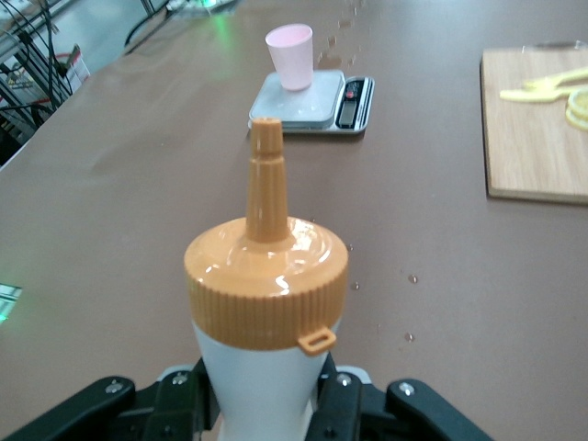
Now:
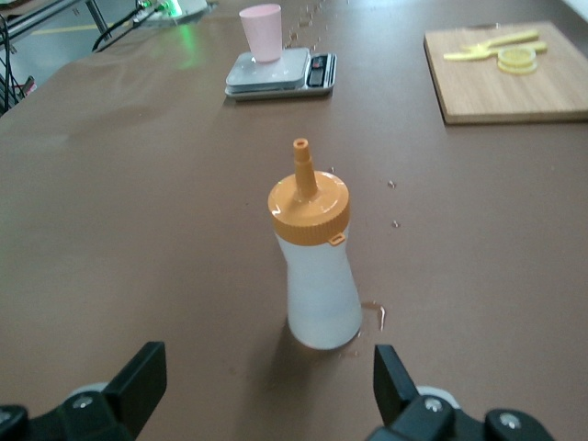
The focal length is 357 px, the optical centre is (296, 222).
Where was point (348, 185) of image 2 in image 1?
[365, 272]
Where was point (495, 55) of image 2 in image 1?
[565, 98]
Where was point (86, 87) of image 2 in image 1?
[115, 99]
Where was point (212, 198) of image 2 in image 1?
hidden
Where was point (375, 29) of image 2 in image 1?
[425, 38]
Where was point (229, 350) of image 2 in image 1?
out of view
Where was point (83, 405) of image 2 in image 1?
on the gripper
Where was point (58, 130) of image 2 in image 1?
[85, 155]
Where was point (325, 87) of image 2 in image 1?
[356, 130]
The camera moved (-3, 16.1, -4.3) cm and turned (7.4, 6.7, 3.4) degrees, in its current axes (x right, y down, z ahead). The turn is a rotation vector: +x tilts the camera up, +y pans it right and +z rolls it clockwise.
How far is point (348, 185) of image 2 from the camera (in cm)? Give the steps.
Match in image 1: (365, 272)
Lens distortion: small
Without the rotation = (365, 272) rotated by (-7.4, -6.7, -3.4) degrees = (328, 316)
Disparity in y = 316 - 185 = 131 px
Pixels from centre = 316 - 222 = 94 px
Depth = (focal length × move down - pixels from centre × move ahead) / disparity = (357 × 16.1 - 94 × (-4.3)) / 131 = (5747.7 - (-404.2)) / 131 = 6151.9 / 131 = 47.0 cm
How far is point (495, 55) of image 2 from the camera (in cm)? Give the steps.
Match in image 1: (565, 98)
Lens distortion: small
Without the rotation = (565, 98) rotated by (-7.4, -6.7, -3.4) degrees = (491, 142)
Disparity in y = 142 - 55 = 87 px
Pixels from centre = 142 - 222 = -80 px
Depth = (focal length × move down - pixels from centre × move ahead) / disparity = (357 × 16.1 - (-80) × (-4.3)) / 87 = (5747.7 - 344) / 87 = 5403.7 / 87 = 62.1 cm
